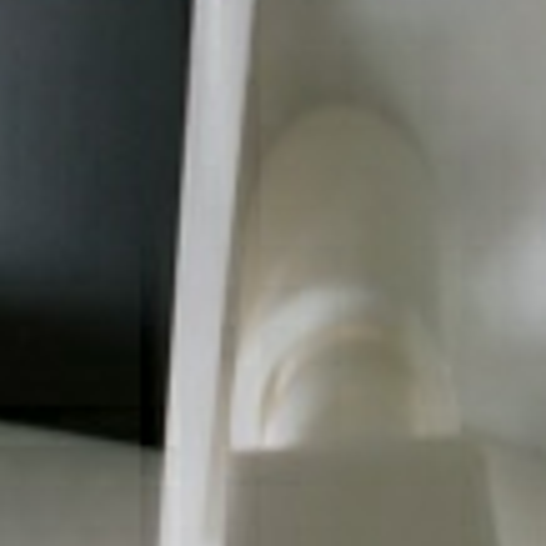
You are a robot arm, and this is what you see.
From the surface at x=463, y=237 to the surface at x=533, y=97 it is 0.7 in.
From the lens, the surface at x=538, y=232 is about 5.2 in away.
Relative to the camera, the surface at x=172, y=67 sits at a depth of 5.1 in.
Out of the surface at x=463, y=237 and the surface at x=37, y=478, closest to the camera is the surface at x=463, y=237.
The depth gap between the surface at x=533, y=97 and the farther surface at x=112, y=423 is 1.5 in.
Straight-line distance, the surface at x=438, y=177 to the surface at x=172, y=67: 1.7 in.
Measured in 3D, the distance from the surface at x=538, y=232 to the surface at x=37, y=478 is 3.8 in.
